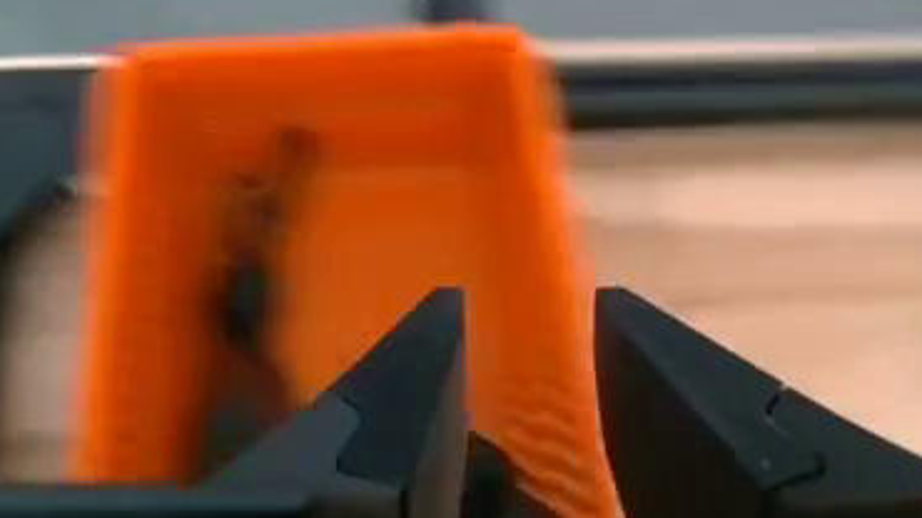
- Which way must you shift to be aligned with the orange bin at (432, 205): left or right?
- Left.
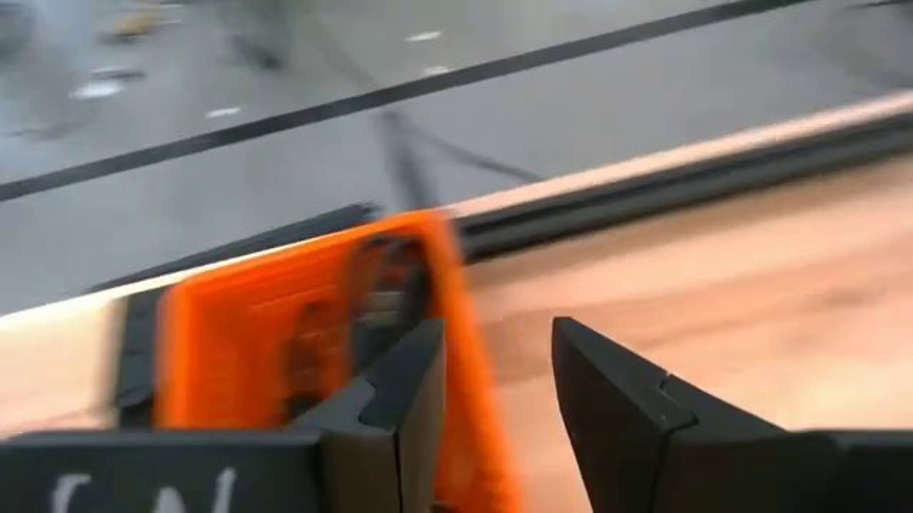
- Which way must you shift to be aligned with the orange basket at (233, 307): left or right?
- Left.
